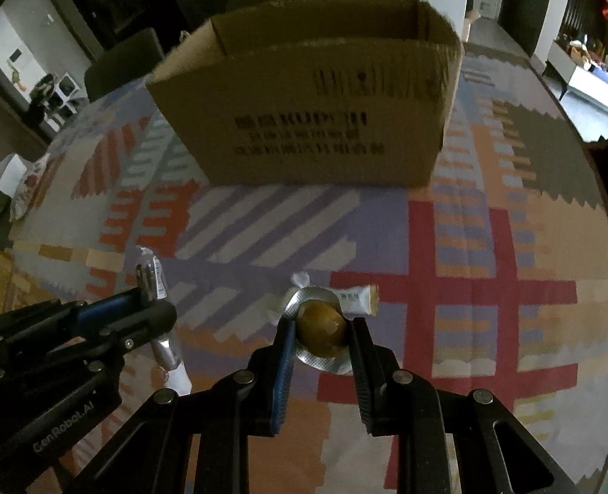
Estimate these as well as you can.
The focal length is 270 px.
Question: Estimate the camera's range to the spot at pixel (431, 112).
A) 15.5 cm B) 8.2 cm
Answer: A

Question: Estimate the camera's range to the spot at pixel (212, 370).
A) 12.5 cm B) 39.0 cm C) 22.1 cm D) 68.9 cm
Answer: C

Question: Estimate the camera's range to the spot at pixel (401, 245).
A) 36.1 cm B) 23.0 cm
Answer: B

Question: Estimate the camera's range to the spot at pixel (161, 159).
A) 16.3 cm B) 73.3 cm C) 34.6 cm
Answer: C

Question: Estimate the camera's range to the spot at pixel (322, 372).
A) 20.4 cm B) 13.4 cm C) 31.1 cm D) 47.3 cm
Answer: A

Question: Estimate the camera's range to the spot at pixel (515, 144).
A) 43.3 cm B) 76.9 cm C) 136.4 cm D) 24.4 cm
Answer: D

